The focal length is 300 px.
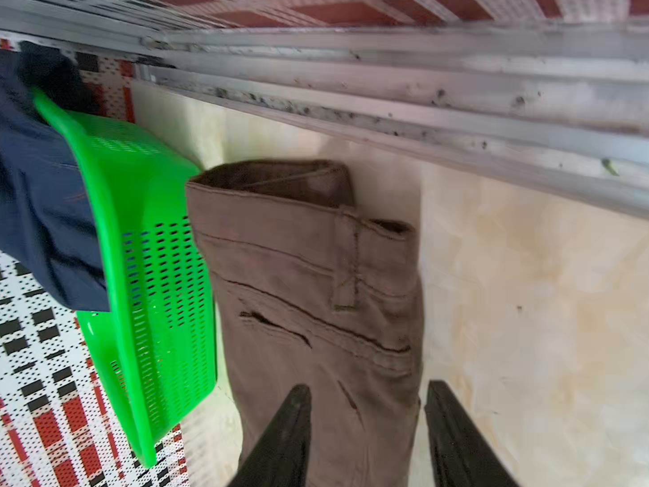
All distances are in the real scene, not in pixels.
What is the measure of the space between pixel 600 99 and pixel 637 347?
0.334 ft

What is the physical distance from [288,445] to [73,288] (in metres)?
0.497

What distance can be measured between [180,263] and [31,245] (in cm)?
25.3

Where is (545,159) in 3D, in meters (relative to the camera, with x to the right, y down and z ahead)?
(0.096, -0.034, 0.117)

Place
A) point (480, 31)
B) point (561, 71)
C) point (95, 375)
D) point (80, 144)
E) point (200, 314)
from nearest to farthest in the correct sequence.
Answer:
point (561, 71)
point (480, 31)
point (80, 144)
point (200, 314)
point (95, 375)

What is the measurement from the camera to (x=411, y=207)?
0.524 feet

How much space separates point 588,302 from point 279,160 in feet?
0.648

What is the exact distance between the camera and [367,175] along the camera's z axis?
176 mm

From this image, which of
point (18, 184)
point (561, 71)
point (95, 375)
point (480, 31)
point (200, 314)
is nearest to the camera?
point (561, 71)

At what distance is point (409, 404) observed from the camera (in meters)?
0.161

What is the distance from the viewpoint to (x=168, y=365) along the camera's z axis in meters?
0.358

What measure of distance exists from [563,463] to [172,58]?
519 millimetres

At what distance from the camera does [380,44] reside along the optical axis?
0.647 ft

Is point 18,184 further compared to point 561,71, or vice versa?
point 18,184

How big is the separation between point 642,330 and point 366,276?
0.115 metres

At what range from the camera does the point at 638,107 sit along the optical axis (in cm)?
11.2

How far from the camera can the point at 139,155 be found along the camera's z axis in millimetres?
294

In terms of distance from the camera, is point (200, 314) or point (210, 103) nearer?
point (210, 103)

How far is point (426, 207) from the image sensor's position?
0.154m

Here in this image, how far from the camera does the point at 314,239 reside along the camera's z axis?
174 mm

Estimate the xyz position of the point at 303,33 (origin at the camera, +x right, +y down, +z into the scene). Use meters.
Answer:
(-0.015, -0.158, 0.245)

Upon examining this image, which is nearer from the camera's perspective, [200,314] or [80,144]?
[80,144]

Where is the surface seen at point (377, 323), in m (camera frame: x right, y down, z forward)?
(0.030, 0.040, 0.159)
